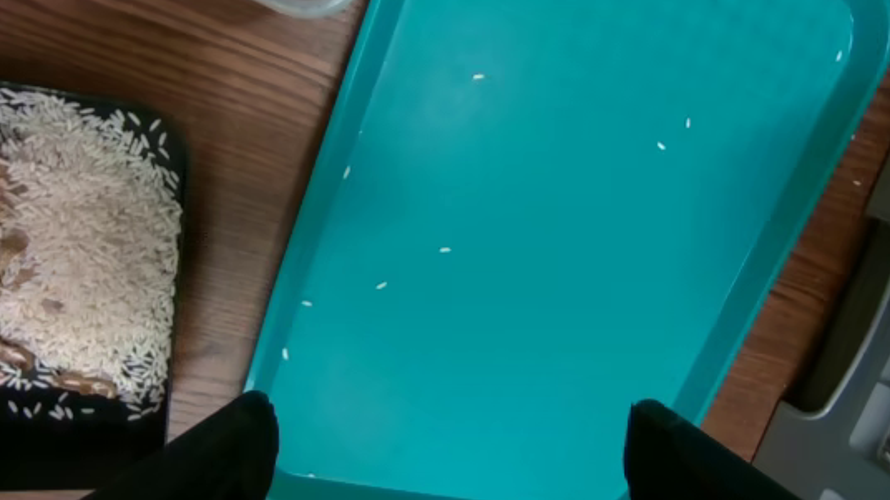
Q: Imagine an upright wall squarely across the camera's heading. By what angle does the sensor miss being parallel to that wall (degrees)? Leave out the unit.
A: 67
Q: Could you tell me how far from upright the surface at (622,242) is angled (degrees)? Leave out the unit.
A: 90
